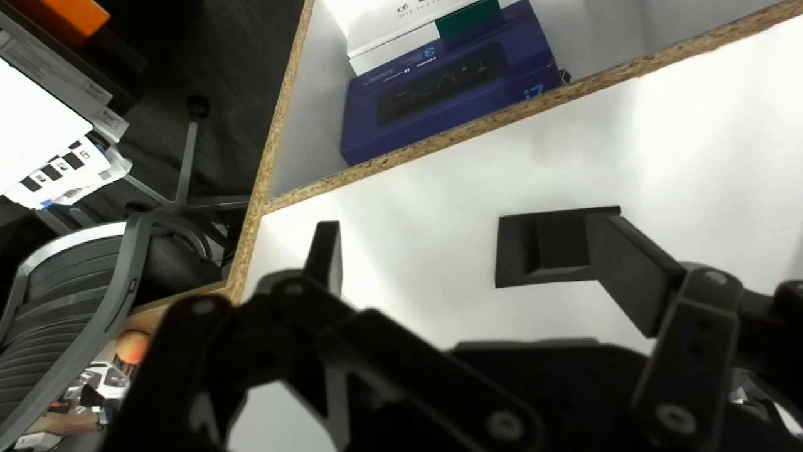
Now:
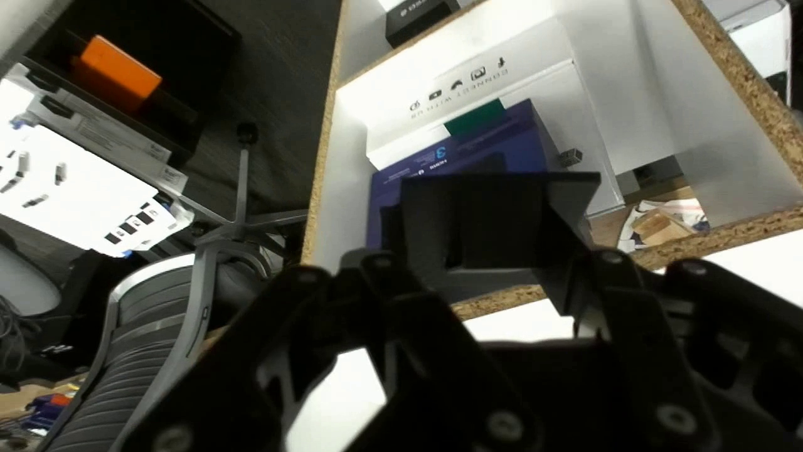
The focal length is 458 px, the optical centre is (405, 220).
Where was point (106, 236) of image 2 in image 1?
[23, 180]
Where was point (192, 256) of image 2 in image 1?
[123, 224]
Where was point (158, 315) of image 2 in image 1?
[75, 288]
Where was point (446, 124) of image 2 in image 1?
[437, 21]
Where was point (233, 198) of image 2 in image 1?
[175, 177]
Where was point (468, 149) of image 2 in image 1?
[460, 45]
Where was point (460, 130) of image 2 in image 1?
[451, 30]
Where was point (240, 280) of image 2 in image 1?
[176, 256]
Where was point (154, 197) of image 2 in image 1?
[87, 135]
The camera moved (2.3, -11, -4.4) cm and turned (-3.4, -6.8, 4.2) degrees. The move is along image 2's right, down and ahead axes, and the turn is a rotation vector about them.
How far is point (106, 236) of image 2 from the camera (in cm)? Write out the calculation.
In image 1: (23, 180)
Lens distortion: small
With the camera's turn undone = (23, 180) rotated by (3.4, 6.8, -4.2) degrees = (103, 181)
Parallax in y = 181 - 236 = -55 px
Pixels from centre = 181 - 220 = -39 px
Depth = (focal length * move down - pixels from centre * move ahead) / parallax = (458 * (-11) - (-39) * (-4.4)) / (-55) = (-5038 - 171.6) / (-55) = -5209.6 / (-55) = 94.7 cm
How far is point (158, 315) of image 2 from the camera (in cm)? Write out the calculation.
In image 1: (75, 288)
Lens distortion: small
With the camera's turn undone = (75, 288) rotated by (3.4, 6.8, -4.2) degrees = (158, 277)
Parallax in y = 277 - 315 = -38 px
Pixels from centre = 277 - 220 = 57 px
Depth = (focal length * move down - pixels from centre * move ahead) / parallax = (458 * (-11) - 57 * (-4.4)) / (-38) = (-5038 - (-250.8)) / (-38) = -4787.2 / (-38) = 126.0 cm
